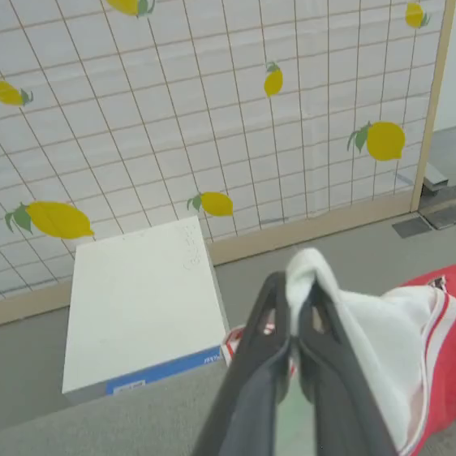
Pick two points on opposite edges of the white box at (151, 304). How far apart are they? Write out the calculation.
Physical size ≈ 23.1 cm
Edges: (68, 326), (218, 288)
Size in pixels = sqrt((218 - 68)^2 + (326 - 288)^2) = 155 px
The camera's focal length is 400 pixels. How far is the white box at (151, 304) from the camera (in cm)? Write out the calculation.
Depth = focal length * physical size / size in pixels = 400 * 23.1 / 155 = 59.6 cm
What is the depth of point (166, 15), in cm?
51.2
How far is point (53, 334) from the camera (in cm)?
75.5
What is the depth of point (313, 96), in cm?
65.2
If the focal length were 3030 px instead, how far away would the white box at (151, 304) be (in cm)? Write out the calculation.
Depth = focal length * physical size / size in pixels = 3030 * 23.1 / 155 = 451.6 cm
